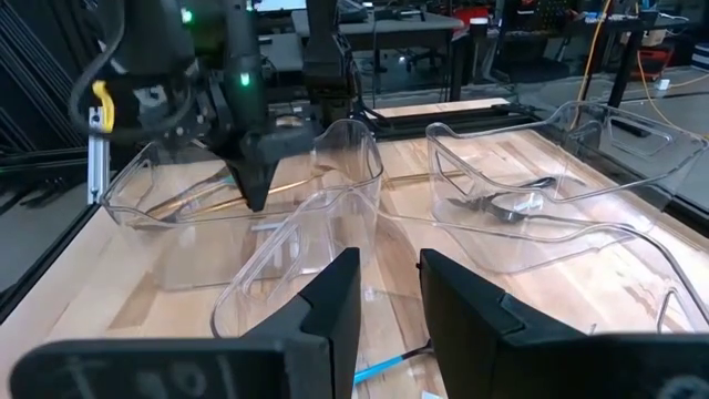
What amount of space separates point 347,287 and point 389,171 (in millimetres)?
489

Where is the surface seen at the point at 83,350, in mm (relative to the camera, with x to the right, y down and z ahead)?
(-27, 15, 34)

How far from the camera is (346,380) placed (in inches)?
2.91

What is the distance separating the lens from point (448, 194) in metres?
0.49

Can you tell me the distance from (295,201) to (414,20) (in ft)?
2.50

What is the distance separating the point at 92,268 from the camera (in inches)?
15.45

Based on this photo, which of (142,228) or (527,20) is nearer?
(142,228)

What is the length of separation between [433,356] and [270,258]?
0.611 ft

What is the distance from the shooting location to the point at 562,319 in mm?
313

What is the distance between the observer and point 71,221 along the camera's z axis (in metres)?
0.48

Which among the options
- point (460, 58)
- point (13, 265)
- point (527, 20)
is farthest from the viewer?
point (460, 58)

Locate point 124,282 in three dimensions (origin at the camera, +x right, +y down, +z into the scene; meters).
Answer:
(-0.248, 0.087, 0.372)

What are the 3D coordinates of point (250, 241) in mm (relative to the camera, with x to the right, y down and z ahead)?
(-130, 50, 423)

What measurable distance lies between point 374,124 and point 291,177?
0.698ft

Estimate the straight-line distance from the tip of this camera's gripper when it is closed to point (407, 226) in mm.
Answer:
332

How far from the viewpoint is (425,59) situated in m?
3.62

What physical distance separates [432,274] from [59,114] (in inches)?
117.51

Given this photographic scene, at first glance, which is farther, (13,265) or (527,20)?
(527,20)

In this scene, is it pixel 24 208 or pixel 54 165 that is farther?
pixel 54 165

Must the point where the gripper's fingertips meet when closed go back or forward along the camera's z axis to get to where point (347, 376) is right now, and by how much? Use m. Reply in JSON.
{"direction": "back", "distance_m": 0.034}

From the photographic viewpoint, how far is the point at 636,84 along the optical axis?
11.272 feet

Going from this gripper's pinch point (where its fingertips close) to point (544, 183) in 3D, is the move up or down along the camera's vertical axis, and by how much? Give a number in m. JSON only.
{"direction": "up", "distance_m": 0.040}

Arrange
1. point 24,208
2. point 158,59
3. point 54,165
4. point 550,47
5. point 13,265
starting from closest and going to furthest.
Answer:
1. point 158,59
2. point 13,265
3. point 24,208
4. point 54,165
5. point 550,47

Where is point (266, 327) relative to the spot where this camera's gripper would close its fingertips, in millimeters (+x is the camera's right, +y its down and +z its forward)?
(-27, 3, -48)

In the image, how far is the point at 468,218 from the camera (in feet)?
1.46

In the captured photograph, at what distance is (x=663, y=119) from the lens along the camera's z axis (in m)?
2.93

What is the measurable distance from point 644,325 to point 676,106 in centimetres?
393.7
